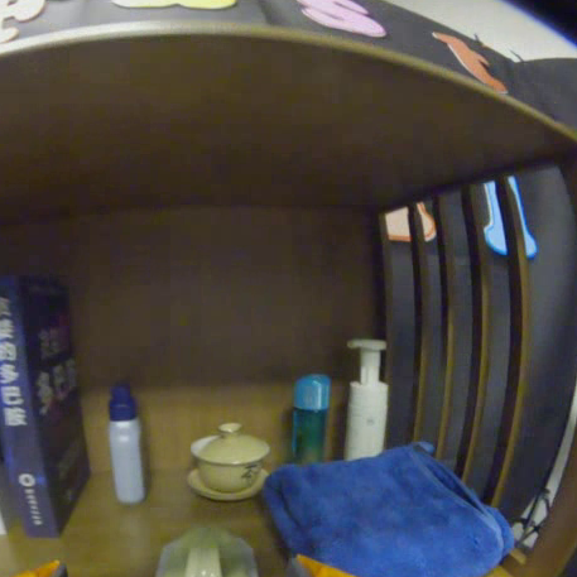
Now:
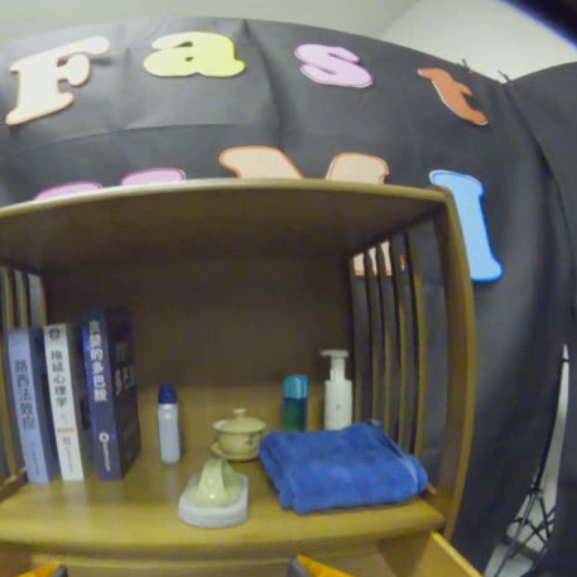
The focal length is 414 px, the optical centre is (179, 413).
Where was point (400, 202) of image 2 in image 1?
[518, 126]
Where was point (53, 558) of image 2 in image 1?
out of view
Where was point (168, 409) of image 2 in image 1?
[125, 429]
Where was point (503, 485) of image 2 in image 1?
[519, 495]
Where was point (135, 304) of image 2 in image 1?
[76, 272]
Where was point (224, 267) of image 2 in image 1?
[205, 219]
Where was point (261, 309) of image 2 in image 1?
[258, 280]
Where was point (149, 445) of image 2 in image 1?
[100, 474]
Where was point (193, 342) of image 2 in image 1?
[160, 326]
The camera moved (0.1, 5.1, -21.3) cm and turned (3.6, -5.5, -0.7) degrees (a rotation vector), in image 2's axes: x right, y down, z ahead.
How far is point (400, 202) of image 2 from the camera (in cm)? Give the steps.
Same point in image 1: (518, 126)
Lens distortion: too large to triangulate
Depth by eye ≈ 32.8 cm
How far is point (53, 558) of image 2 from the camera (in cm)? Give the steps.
Same point in image 1: out of view, so can't triangulate
Depth by eye ≈ 53.9 cm
